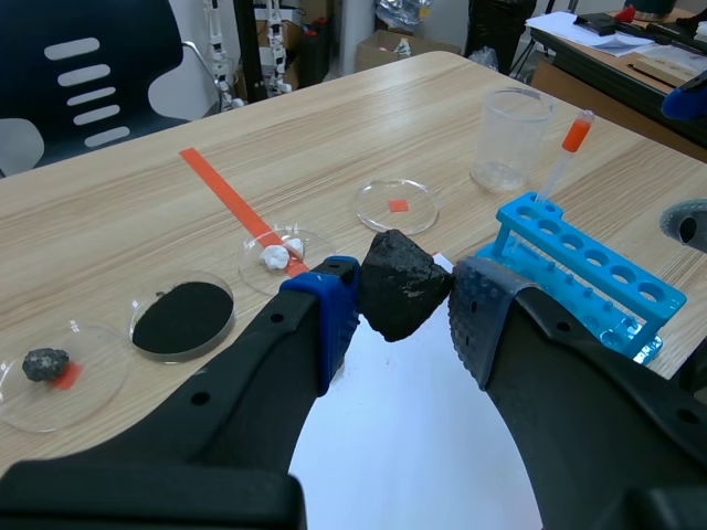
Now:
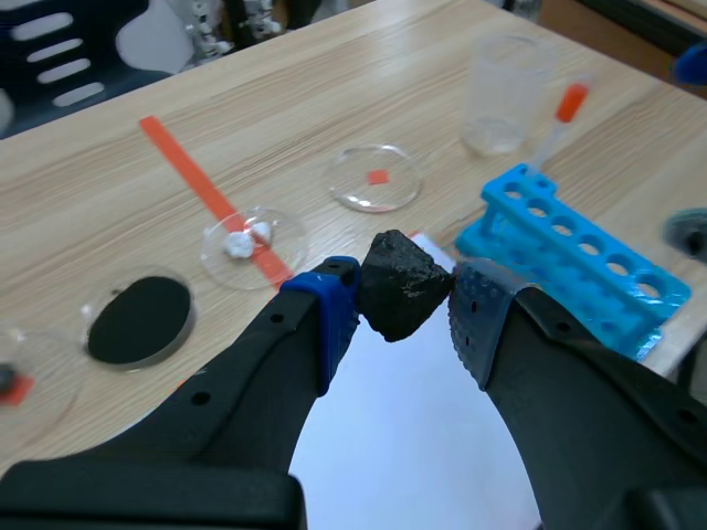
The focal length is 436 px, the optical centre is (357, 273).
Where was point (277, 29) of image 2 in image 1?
[289, 89]
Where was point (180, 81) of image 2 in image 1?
[214, 121]
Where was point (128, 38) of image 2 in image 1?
[155, 90]
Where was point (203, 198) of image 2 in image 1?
[240, 217]
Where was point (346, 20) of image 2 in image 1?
[365, 77]
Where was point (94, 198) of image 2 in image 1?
[140, 213]
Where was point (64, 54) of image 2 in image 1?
[99, 100]
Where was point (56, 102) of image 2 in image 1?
[87, 142]
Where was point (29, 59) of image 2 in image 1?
[68, 102]
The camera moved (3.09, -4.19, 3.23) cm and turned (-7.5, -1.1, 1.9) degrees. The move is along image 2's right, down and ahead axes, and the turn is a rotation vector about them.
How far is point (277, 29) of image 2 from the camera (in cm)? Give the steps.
In image 1: (289, 89)
Lens distortion: small
Without the rotation = (289, 89) rotated by (7.5, 1.1, -1.9) degrees = (286, 21)
Shift in x = 286 - 277 = 9 px, too small to triangulate
Depth by eye ~ 205.7 cm
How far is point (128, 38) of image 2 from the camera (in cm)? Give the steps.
In image 1: (155, 90)
Lens distortion: small
Without the rotation = (155, 90) rotated by (7.5, 1.1, -1.9) degrees = (145, 28)
Shift in x = 145 - 128 = 17 px
Pixels from centre = 145 - 357 = -212 px
Depth = (focal length * move right - pixels from centre * move ahead) / shift = (436 * 3.09 - (-212) * 3.23) / 17 = (1347.24 - (-684.76)) / 17 = 2032 / 17 = 119.5 cm
